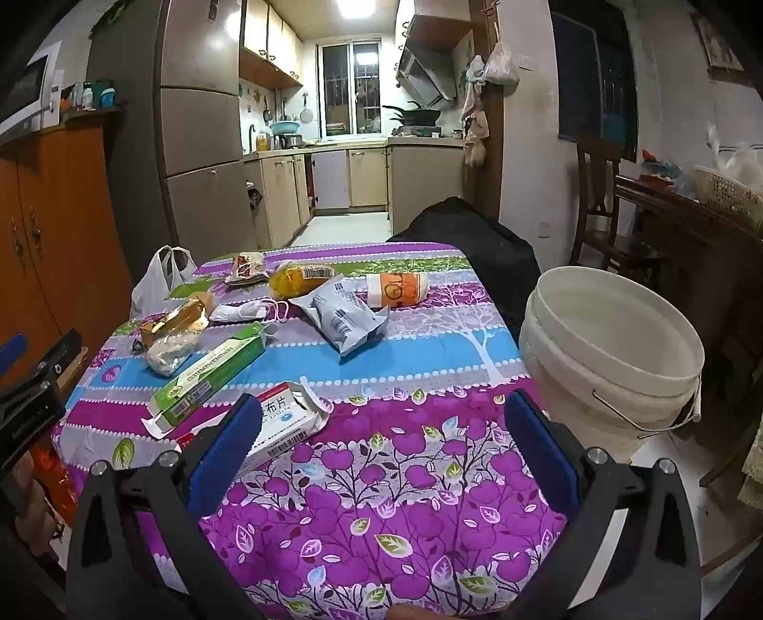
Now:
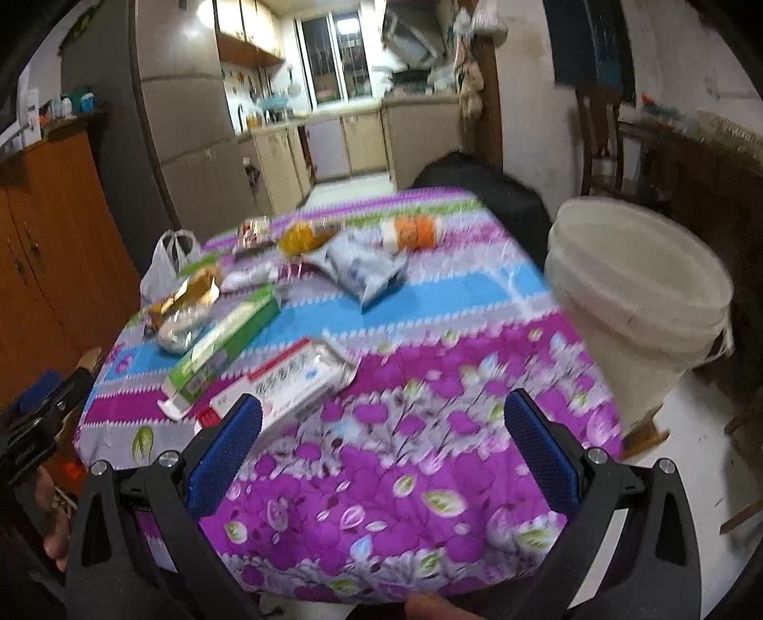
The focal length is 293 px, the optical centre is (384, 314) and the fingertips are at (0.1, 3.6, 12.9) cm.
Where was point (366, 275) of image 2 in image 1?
[347, 327]
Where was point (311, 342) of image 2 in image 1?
[289, 388]
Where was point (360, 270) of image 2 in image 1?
[342, 321]
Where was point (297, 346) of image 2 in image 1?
[276, 389]
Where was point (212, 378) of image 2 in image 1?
[195, 405]
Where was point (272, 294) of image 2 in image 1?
[257, 333]
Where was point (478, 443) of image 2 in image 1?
[432, 495]
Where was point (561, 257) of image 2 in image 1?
[534, 326]
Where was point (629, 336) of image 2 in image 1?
[592, 405]
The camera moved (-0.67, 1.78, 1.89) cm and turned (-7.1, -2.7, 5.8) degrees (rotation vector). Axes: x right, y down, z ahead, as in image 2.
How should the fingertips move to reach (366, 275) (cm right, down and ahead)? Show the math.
Same point in image 1: (347, 327)
Lens distortion: small
Corrected for the turn = (347, 327) rotated by (7.1, 2.7, -5.8) degrees = (361, 294)
Disparity in y = 294 - 275 = 19 px
Pixels from centre = 294 - 314 = -20 px
Depth = (focal length * move down - pixels from centre * move ahead) / disparity = (293 * 1.78 - (-20) * 1.89) / 19 = (521.54 - (-37.8)) / 19 = 559.34 / 19 = 29.4 cm
Right of the camera = (x - centre x) * depth / focal length = (366 - 384) * 29.4 / 293 = -1.8 cm
Down from the camera = (y - centre y) * depth / focal length = (275 - 314) * 29.4 / 293 = -3.9 cm
From the fingertips = (right, down, depth) - fingertips = (-1.8, -3.9, 29.4) - (0.1, 3.6, 12.9) = (-1.9, -7.5, 16.5) cm
Between the fingers? no
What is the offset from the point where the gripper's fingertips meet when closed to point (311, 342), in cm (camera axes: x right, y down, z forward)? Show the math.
Same point in image 1: (289, 388)
Lens distortion: too large to triangulate
Estimated depth ≈ 24.1 cm
Right of the camera ≈ -6.2 cm
Down from the camera ≈ 2.3 cm
From the fingertips = (right, down, depth) - fingertips = (-6.2, 2.3, 24.1) - (0.1, 3.6, 12.9) = (-6.3, -1.3, 11.2) cm
Between the fingers? no
